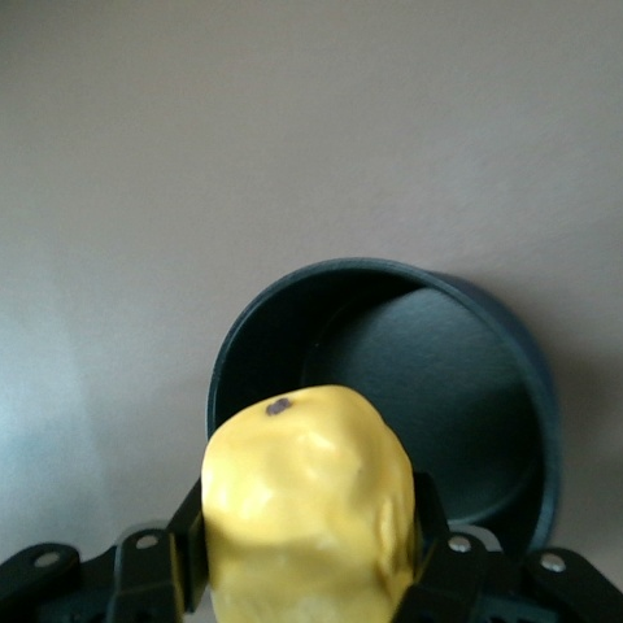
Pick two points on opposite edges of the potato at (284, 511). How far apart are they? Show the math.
Real span ≈ 5.6 cm
Edges: (203, 520), (416, 498)
Span in pixels = sqrt((416 - 203)^2 + (520 - 498)^2) = 214 px
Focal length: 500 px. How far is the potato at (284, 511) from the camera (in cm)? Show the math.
Distance = focal length * real span / span in pixels = 500 * 5.6 / 214 = 13.1 cm
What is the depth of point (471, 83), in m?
0.27
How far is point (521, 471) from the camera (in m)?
0.26
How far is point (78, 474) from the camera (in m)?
0.43
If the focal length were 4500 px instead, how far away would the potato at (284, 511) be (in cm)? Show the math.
Distance = focal length * real span / span in pixels = 4500 * 5.6 / 214 = 117.8 cm
